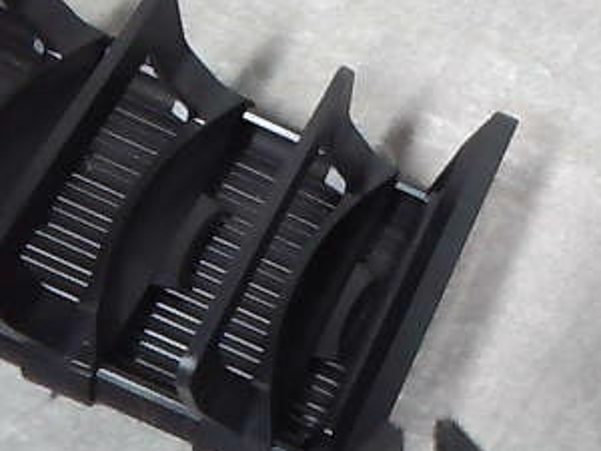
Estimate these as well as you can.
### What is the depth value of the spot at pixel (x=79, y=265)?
Approximately 12.4 in

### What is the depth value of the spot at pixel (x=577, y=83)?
Approximately 14.3 in

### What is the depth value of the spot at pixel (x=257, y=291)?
Approximately 12.4 in

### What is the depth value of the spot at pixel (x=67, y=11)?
Approximately 12.8 in

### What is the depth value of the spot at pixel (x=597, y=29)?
Approximately 14.7 in

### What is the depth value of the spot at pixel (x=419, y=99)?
Approximately 14.0 in

